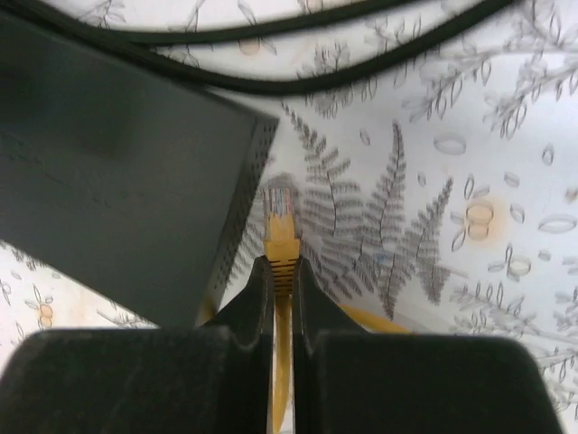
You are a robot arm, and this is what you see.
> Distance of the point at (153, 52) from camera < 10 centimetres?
No.
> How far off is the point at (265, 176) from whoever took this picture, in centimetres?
14.7
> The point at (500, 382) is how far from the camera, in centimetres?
3.1
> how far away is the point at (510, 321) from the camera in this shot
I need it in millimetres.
133
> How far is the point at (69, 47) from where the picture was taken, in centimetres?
12.9
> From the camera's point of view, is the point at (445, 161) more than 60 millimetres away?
Yes.
